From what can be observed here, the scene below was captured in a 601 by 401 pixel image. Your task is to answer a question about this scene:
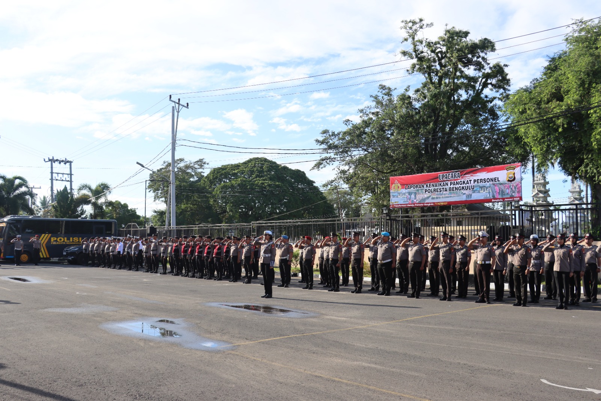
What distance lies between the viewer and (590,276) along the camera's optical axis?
12.6 metres

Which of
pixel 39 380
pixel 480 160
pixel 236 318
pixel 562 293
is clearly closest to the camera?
pixel 39 380

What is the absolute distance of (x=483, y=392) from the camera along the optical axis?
496cm

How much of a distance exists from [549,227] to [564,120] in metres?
6.99

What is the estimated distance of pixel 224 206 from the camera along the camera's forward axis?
177ft

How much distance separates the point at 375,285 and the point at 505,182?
6.80 metres

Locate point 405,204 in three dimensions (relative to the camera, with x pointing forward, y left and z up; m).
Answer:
(21.31, -4.49, -0.17)

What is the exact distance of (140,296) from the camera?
42.2 ft

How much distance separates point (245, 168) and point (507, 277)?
140 ft

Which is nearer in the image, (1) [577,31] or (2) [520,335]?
(2) [520,335]

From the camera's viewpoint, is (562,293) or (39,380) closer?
(39,380)

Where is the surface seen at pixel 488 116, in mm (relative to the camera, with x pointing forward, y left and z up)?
(30359, -11501, 5136)

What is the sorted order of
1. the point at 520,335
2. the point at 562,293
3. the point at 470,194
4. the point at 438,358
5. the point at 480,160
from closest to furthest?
1. the point at 438,358
2. the point at 520,335
3. the point at 562,293
4. the point at 470,194
5. the point at 480,160

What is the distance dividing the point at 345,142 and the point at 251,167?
25.3 meters

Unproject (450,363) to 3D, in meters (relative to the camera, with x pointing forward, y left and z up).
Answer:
(6.06, -1.83, -1.99)

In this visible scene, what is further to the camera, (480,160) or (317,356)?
(480,160)

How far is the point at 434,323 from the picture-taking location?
29.4 ft

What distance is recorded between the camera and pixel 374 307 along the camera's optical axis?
11.1 metres

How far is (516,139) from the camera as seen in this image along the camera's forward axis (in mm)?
25844

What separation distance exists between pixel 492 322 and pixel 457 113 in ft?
77.3

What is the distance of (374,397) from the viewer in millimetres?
4828

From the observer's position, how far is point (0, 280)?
17141mm

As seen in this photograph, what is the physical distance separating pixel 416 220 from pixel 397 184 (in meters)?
2.23
